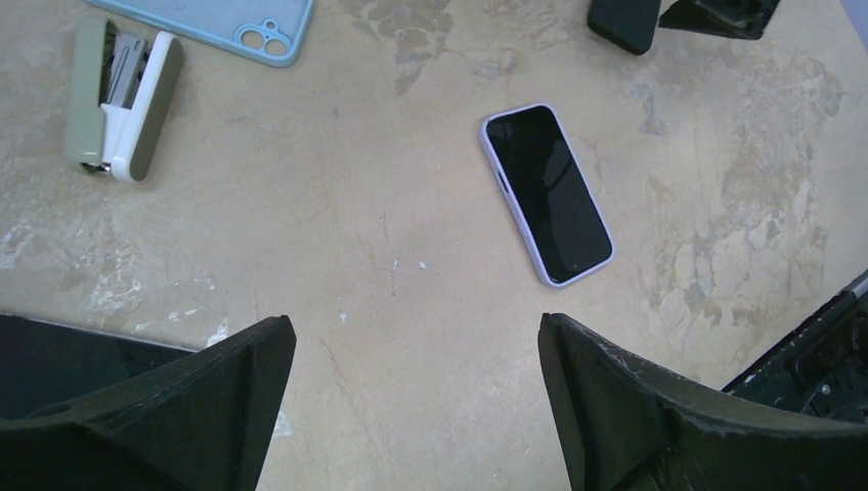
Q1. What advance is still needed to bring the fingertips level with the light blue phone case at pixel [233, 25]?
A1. 10.4 in or so.

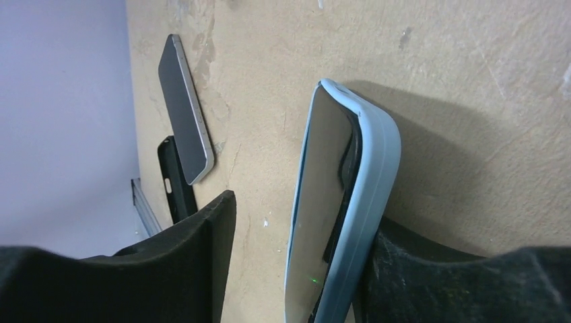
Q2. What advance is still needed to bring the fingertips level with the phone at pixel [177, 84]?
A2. 6.5 in or so.

